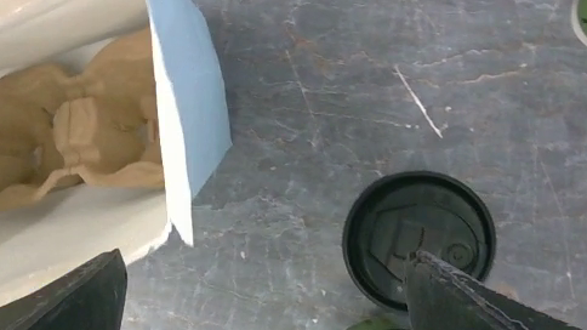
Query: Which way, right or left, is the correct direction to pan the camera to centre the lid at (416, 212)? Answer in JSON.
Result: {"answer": "right"}
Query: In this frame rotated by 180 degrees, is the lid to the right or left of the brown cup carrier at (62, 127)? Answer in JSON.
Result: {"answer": "left"}
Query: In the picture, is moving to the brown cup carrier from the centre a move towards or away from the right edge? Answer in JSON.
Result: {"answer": "away from"}
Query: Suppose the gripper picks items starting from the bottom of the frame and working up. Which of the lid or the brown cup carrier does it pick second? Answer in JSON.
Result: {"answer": "the brown cup carrier"}
